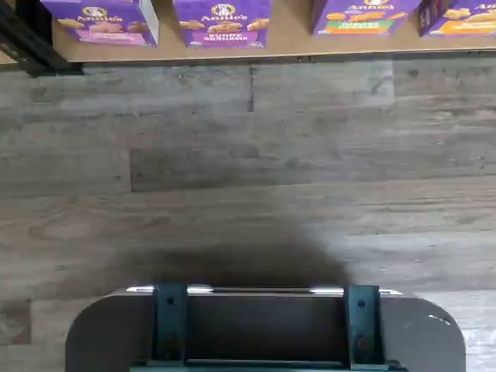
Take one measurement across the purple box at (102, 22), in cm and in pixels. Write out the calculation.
True size ≈ 16.0 cm
Opposite edges: (60, 22), (158, 22)
Size in the image = 158 − 60 = 98 px
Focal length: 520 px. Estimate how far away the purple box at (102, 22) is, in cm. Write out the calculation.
Depth = focal length × true size ÷ size in the image = 520 × 16.0 ÷ 98 = 84.9 cm
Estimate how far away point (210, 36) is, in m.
0.856
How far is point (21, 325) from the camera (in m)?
0.996
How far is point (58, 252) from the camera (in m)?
0.996
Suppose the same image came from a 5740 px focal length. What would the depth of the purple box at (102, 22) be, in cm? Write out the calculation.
Depth = focal length × true size ÷ size in the image = 5740 × 16.0 ÷ 98 = 937.1 cm
